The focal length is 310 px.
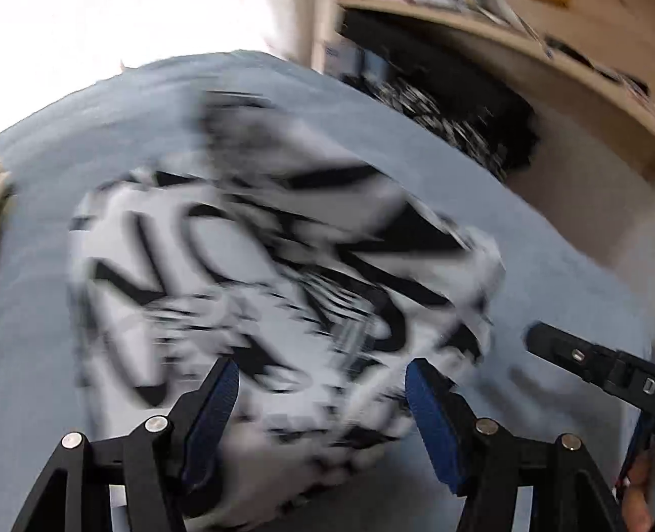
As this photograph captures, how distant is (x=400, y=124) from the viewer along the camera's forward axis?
0.558 meters

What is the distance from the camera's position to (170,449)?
0.203 ft

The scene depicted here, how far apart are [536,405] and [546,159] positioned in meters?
0.984

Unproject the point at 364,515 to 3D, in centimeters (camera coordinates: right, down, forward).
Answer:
(2.4, 15.0, 14.4)

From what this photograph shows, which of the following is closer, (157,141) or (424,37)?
(157,141)

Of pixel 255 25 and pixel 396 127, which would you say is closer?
pixel 396 127

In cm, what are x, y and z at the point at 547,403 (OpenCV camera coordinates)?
(19.3, 11.5, 20.2)

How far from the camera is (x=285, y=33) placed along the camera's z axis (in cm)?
99.5

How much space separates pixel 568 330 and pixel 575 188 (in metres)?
0.848

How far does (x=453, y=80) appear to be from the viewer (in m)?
0.755

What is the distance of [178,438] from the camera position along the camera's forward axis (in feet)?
0.215

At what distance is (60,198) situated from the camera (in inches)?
12.72

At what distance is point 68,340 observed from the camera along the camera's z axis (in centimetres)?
19.0

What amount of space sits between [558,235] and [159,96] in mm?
861

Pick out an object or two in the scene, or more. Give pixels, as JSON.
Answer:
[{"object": "blue bed cover", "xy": [27, 357]}]

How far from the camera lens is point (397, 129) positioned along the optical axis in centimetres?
53.8

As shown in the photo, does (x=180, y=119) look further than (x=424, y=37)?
No

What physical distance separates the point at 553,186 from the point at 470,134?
39.4cm
